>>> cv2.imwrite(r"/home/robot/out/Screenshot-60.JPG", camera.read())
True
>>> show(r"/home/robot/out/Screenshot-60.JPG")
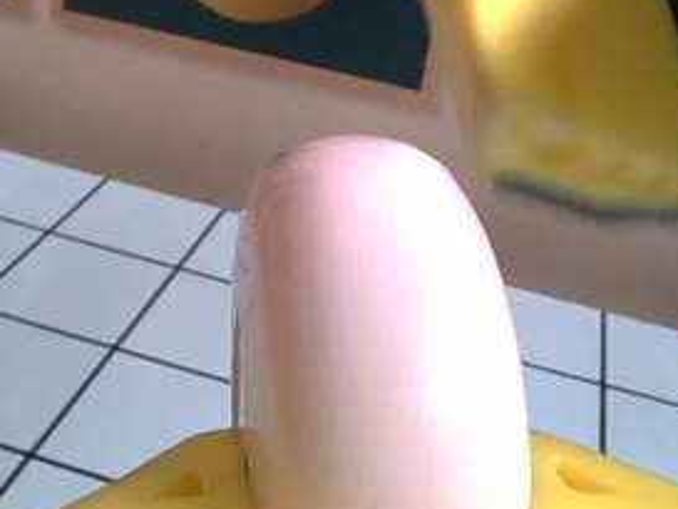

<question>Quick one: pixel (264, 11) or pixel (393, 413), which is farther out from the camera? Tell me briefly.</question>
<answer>pixel (264, 11)</answer>
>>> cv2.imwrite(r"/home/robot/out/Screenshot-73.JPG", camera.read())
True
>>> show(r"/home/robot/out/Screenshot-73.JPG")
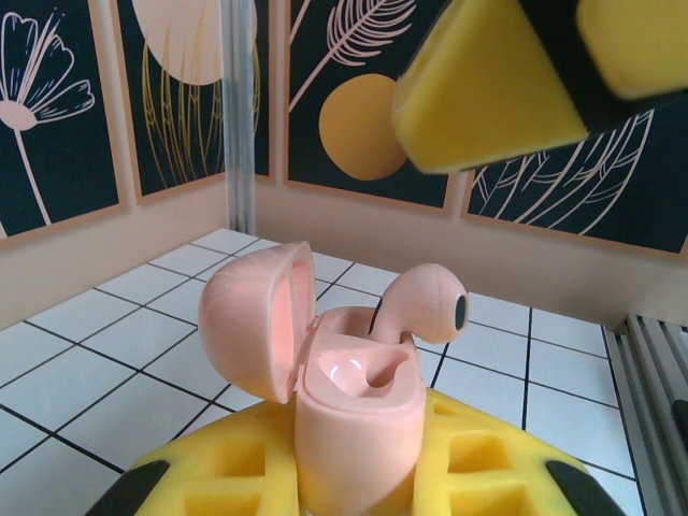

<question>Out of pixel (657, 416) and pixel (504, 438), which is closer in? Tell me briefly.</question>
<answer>Pixel (504, 438), I think.</answer>
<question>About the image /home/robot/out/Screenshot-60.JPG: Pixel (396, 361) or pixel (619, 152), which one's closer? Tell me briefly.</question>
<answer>Going with pixel (396, 361).</answer>
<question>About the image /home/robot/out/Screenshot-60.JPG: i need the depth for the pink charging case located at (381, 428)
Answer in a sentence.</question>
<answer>Its depth is about 6.7 cm.</answer>
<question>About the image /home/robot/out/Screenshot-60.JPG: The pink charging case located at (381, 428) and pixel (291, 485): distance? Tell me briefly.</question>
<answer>0.7 cm or so.</answer>
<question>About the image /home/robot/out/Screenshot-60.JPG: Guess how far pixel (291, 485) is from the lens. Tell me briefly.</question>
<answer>Roughly 6.9 cm from the viewpoint.</answer>
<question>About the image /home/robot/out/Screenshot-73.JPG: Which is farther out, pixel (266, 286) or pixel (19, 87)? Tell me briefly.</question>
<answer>Pixel (19, 87), by depth.</answer>
